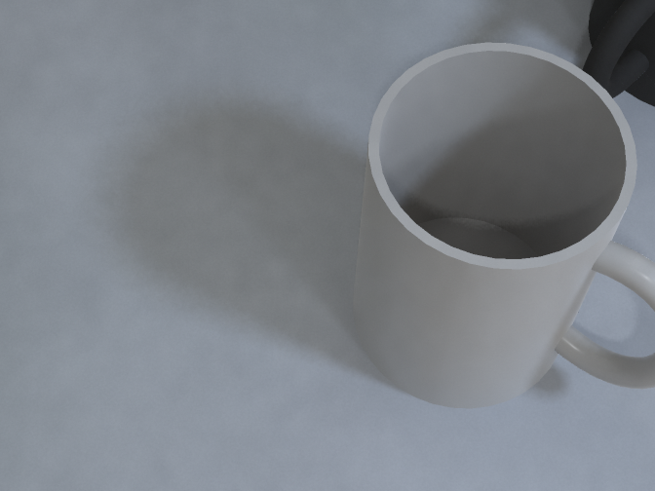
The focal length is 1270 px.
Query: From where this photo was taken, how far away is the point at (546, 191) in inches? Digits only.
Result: 16.5
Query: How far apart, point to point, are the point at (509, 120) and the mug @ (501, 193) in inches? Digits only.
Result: 1.7
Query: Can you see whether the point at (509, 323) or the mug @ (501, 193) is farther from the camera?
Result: mug @ (501, 193)
